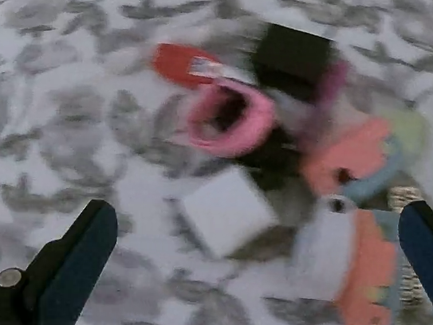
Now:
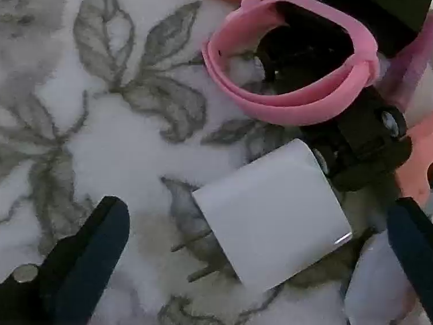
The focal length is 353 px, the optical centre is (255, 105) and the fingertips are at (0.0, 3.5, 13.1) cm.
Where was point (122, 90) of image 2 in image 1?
[141, 152]
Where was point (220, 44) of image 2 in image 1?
[191, 117]
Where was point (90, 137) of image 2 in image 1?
[125, 180]
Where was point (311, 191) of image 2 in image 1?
[241, 196]
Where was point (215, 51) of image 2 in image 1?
[189, 121]
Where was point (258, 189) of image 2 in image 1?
[210, 195]
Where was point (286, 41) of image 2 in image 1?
[232, 108]
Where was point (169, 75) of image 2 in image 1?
[167, 140]
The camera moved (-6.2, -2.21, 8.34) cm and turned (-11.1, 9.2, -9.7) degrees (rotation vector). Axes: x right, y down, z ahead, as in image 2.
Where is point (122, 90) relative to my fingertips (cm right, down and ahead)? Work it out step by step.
Same point in image 1: (141, 152)
Lens distortion: small
Corrected for the turn = (141, 152) rotated by (11.1, -9.2, 9.7) degrees = (74, 58)
Disparity in x = 74 − 122 = -48 px
Pixels from centre = 74 − 255 = -181 px
Depth = (focal length × move right − pixels from centre × move ahead) ÷ disparity = (353 × (-6.2) − (-181) × 8.34) ÷ (-48) = (-2188.6 − (-1509.54)) ÷ (-48) = -679.06 ÷ (-48) = 14.1 cm
Right of the camera ≈ -5.6 cm
Down from the camera ≈ -0.6 cm
From the fingertips = (right, down, depth) − fingertips = (-5.6, -0.6, 14.1) − (0.0, 3.5, 13.1) = (-5.6, -4.1, 1.0) cm
If I closed now, would that point be between the fingertips? no
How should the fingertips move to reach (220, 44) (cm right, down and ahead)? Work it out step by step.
Same point in image 1: (191, 117)
Lens distortion: small
Corrected for the turn = (191, 117) rotated by (11.1, -9.2, 9.7) degrees = (134, 31)
Disparity in x = 134 − 220 = -86 px
Pixels from centre = 134 − 255 = -121 px
Depth = (focal length × move right − pixels from centre × move ahead) ÷ disparity = (353 × (-6.2) − (-121) × 8.34) ÷ (-86) = (-2188.6 − (-1009.14)) ÷ (-86) = -1179.46 ÷ (-86) = 13.7 cm
Right of the camera = (x − centre x) × depth ÷ focal length = (220 − 255) × 13.7 ÷ 353 = -1.4 cm
Down from the camera = (y − centre y) × depth ÷ focal length = (44 − 105) × 13.7 ÷ 353 = -2.4 cm
From the fingertips = (right, down, depth) − fingertips = (-1.4, -2.4, 13.7) − (0.0, 3.5, 13.1) = (-1.4, -5.9, 0.6) cm
If I closed now, would that point be between the fingertips? no
